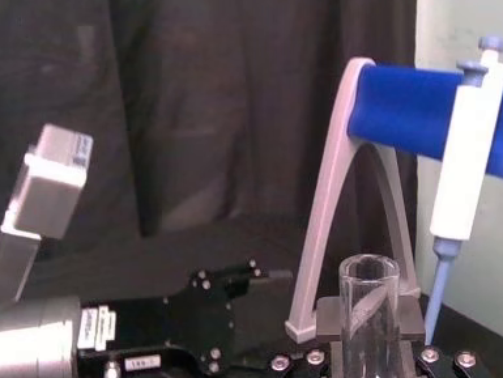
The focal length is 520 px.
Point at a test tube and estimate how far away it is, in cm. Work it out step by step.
Pixel: (367, 342)
Opposite edges: (341, 338), (398, 337)
Size in pixels = sqrt((398 - 341)**2 + (338 - 337)**2) = 57 px
Physical size ~ 1.6 cm
Depth = focal length * physical size / size in pixels = 520 * 1.6 / 57 = 14.6 cm
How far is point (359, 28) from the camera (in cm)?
84.8
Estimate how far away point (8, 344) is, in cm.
29.4
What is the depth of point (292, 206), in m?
0.883
